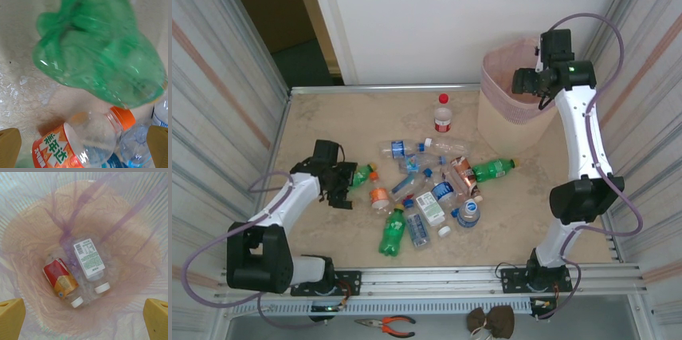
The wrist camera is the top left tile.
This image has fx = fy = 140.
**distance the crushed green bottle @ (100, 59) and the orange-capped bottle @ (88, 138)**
0.11 m.

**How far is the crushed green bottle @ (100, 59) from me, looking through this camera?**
0.07 m.

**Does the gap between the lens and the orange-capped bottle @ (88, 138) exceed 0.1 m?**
Yes.

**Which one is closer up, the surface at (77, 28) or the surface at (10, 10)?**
The surface at (77, 28).

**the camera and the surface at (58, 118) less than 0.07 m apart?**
No.

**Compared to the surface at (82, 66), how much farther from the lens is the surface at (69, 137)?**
0.07 m.

